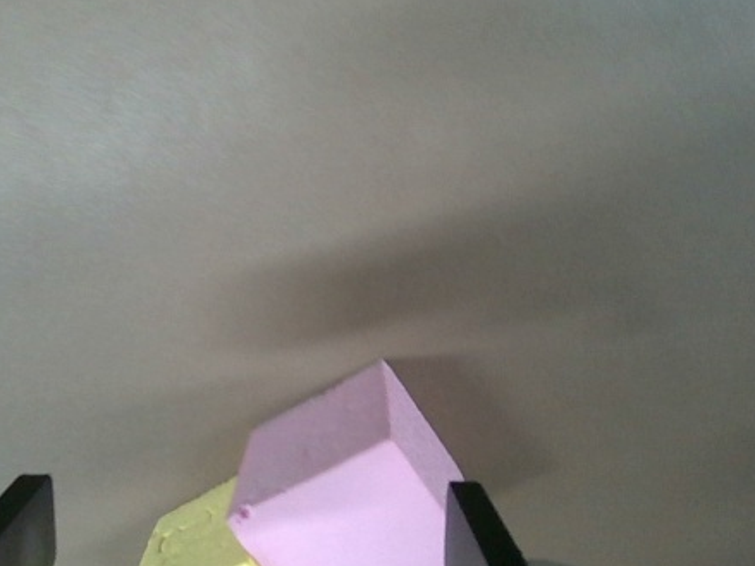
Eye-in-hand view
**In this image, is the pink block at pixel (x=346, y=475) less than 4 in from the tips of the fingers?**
yes

